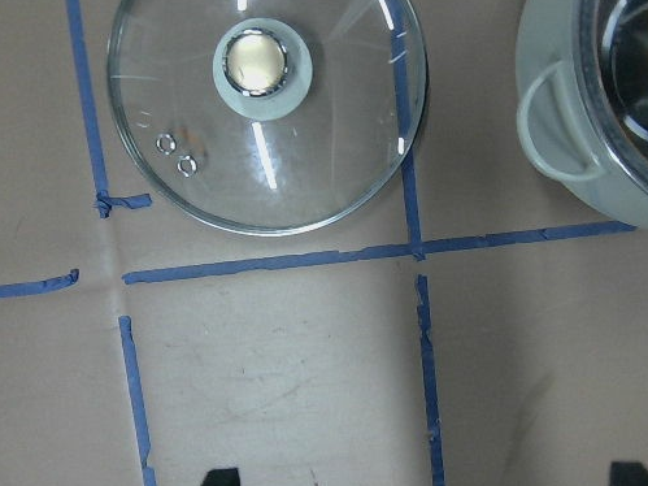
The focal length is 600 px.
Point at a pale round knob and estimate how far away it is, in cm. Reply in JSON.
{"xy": [256, 55], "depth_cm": 39.9}
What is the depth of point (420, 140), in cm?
47.0
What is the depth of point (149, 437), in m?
0.496
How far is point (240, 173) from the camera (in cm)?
46.9
